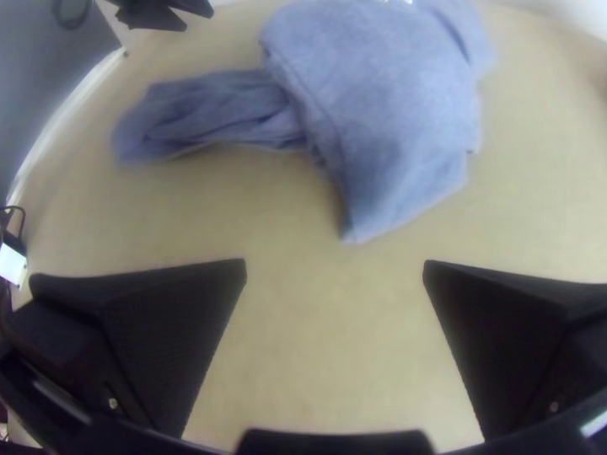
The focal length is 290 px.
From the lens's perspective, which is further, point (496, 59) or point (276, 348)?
point (496, 59)

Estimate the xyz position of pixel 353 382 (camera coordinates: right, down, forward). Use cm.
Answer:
(2.4, 8.4, 13.7)

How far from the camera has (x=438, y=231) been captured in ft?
0.515

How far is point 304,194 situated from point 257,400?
0.138 m

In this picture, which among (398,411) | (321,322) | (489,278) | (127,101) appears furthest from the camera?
(127,101)

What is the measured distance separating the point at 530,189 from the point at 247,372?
0.212 m

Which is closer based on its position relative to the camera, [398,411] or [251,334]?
[398,411]

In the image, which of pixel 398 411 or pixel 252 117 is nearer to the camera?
pixel 398 411

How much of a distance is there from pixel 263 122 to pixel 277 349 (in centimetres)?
17.5

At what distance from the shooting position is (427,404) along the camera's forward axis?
0.120m

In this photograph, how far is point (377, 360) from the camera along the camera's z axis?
0.454 feet

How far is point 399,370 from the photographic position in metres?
0.132

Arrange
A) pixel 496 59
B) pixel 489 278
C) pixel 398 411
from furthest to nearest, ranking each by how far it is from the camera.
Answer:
pixel 496 59
pixel 398 411
pixel 489 278

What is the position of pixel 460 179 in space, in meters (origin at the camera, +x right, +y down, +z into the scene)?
(0.099, -0.029, 0.162)

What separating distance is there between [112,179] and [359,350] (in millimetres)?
320

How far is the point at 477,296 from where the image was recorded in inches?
2.70

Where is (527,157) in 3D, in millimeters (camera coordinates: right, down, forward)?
(156, -46, 154)

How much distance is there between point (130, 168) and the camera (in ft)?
0.935

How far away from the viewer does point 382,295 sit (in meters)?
0.153

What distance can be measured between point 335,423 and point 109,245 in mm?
251

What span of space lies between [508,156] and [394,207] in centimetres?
9.6

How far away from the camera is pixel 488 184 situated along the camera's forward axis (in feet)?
0.516

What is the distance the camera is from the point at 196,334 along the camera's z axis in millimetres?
78
